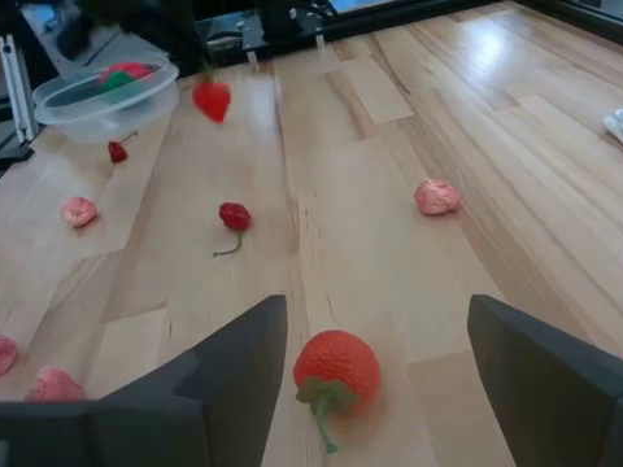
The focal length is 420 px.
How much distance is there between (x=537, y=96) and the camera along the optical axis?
0.389m

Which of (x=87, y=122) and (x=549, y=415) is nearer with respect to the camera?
(x=549, y=415)

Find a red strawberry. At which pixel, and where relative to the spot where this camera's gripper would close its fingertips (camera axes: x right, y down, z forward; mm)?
[336,367], offset (-7, 40, 78)

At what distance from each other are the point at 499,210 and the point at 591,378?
0.787 ft

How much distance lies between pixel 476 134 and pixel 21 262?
1.324 ft

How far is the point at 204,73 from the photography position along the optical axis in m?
0.649

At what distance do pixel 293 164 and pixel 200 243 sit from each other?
11.7 cm

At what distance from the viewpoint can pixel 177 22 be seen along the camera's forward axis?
0.396 m

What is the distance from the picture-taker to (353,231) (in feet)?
0.984

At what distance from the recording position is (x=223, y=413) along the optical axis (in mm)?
65

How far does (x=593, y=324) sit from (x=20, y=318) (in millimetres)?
366

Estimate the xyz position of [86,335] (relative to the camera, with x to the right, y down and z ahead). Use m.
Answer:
(-0.145, 0.066, 0.283)

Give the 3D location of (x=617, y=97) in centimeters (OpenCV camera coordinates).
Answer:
(27.5, -12.2, 35.6)

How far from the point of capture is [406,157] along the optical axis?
0.357 meters

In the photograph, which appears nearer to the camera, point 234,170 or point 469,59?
point 234,170

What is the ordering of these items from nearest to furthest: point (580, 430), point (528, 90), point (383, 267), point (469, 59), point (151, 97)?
1. point (580, 430)
2. point (383, 267)
3. point (528, 90)
4. point (469, 59)
5. point (151, 97)

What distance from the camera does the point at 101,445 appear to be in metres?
0.038

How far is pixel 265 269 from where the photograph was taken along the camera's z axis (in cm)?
29.1
